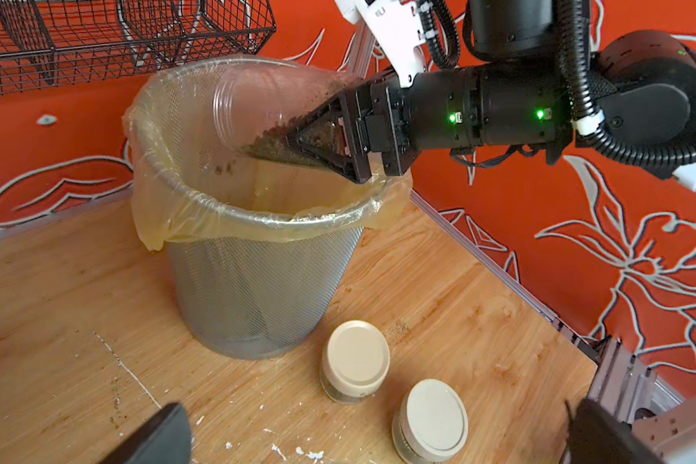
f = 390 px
how far is the jar located at (429, 419) in front of gripper along the direction its pointing
Use cm.
Measured along the approach axis, the fingertips are short of the jar located at (429, 419) by 23.2 centimeters.

In this picture, the jar located at (429, 419) is left of the gripper or right?
From the hand's current position, the jar located at (429, 419) is to the right.

